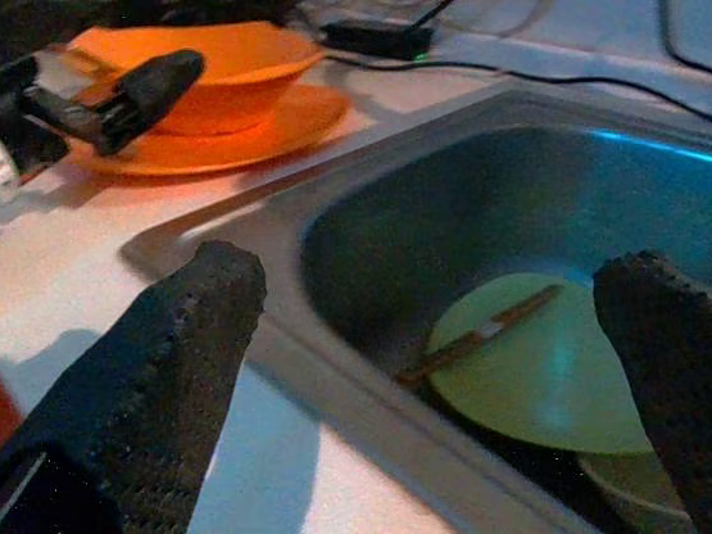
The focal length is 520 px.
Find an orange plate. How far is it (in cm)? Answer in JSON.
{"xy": [305, 113], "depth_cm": 43.1}
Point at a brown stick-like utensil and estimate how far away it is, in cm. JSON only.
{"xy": [466, 344], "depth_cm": 42.2}
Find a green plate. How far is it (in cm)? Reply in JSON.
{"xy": [545, 385], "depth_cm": 39.5}
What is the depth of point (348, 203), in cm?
34.6
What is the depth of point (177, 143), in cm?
38.4
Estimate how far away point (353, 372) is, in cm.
20.9
